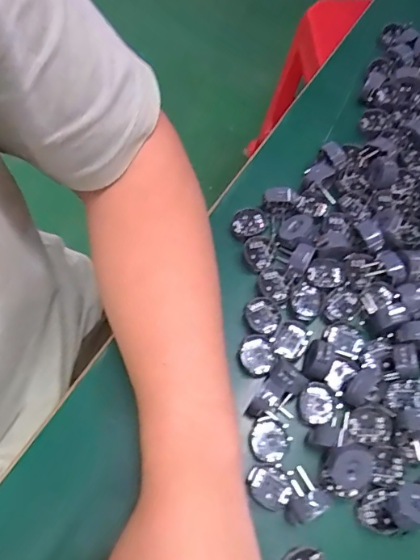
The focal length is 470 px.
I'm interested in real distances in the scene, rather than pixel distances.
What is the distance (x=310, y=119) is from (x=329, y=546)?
365 mm

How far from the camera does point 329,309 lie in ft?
1.17

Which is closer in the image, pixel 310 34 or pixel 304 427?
pixel 304 427

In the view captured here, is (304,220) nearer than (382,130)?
Yes

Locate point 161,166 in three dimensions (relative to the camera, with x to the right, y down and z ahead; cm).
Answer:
(-3.3, -7.9, 32.6)

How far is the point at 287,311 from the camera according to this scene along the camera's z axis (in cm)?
35.5

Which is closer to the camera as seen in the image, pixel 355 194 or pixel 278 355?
pixel 278 355

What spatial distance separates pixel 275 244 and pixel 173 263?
0.12m

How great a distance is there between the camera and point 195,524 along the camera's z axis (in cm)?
24.4

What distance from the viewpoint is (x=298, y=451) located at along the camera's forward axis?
322 mm

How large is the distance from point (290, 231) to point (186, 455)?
0.648 ft

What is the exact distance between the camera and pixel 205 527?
244 mm

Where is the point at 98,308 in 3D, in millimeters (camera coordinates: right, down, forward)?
(-115, 29, 488)

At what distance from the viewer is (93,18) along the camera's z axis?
0.936 feet

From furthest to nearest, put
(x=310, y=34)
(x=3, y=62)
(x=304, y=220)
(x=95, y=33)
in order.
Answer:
(x=310, y=34), (x=304, y=220), (x=95, y=33), (x=3, y=62)

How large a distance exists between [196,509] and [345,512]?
121mm

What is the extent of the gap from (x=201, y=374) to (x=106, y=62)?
196 millimetres

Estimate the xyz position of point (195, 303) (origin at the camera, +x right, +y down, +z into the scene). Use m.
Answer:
(-0.009, 0.014, 0.292)

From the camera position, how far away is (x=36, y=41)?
244mm

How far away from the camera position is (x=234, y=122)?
1315 mm

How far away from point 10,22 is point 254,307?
234 millimetres

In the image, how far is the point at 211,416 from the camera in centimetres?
27.2

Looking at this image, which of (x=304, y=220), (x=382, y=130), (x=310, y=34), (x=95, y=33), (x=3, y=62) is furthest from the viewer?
(x=310, y=34)
